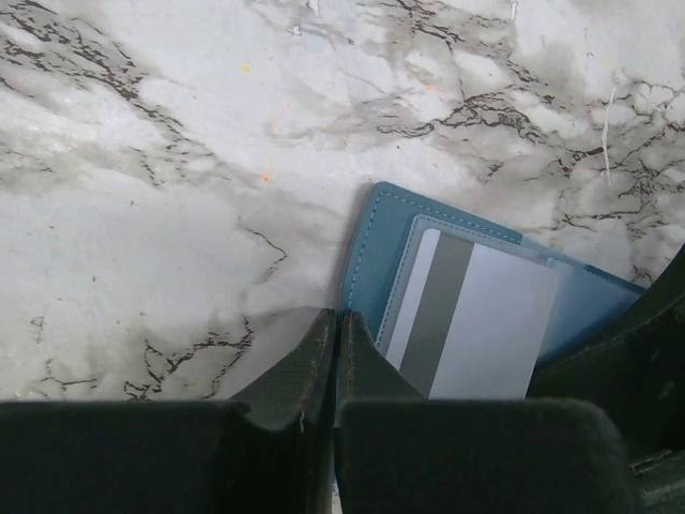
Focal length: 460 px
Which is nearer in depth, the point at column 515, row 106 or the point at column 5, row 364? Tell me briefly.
Looks like the point at column 5, row 364.

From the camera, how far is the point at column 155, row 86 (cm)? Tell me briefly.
Roughly 12.9 centimeters from the viewpoint.

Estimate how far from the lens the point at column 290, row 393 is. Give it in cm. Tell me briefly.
8.1 centimeters, roughly.

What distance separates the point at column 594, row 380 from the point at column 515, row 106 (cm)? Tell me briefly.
Best guess: 10.4 centimeters.

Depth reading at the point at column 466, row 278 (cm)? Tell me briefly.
That's 16.5 centimeters.

